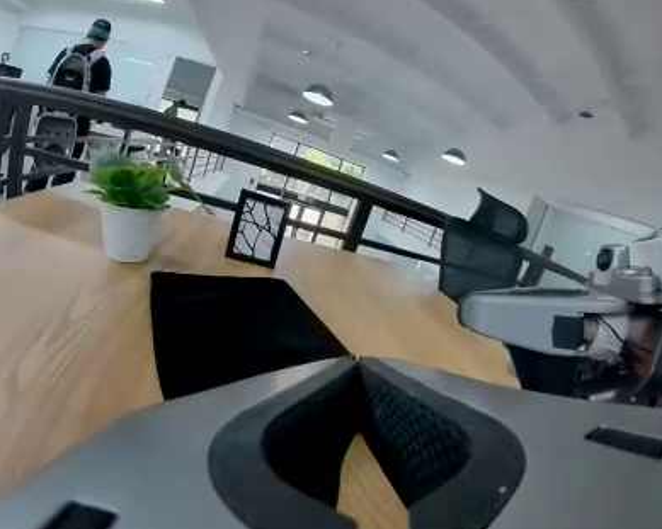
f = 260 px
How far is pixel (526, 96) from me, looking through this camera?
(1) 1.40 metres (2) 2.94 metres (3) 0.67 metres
2
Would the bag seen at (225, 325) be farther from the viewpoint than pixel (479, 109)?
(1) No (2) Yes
1
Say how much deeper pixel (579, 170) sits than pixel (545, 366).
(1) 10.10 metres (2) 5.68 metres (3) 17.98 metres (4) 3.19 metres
4
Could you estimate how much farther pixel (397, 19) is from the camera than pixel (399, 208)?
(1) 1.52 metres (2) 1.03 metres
1
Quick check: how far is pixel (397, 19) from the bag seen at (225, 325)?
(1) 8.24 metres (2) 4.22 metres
2
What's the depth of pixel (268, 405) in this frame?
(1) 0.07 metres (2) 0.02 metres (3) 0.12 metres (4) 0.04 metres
1
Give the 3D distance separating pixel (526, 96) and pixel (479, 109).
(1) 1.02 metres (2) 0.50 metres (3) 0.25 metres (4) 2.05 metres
1
